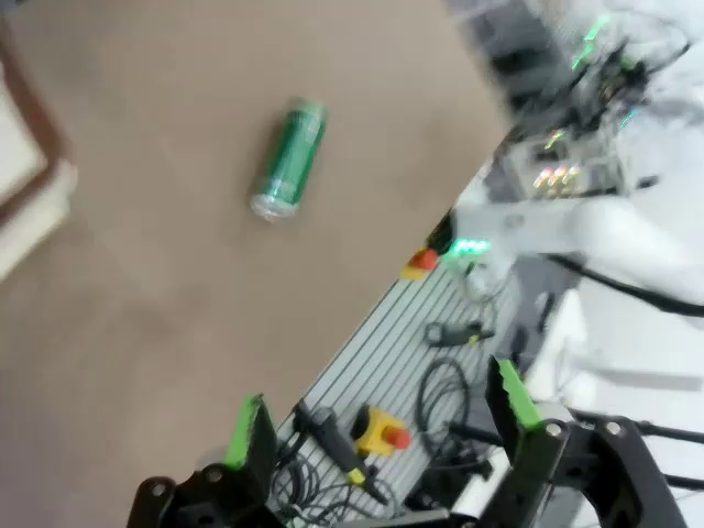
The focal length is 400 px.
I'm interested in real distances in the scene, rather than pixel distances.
| the point at [294, 234] to the point at [420, 166] straight line | 26.2 centimeters |
| the point at [612, 23] distance from viewpoint | 219.8 centimeters |
| estimated depth of the point at [420, 166] | 61.7 centimeters |
| which farther the point at [550, 277] or the point at [590, 243] | the point at [550, 277] |
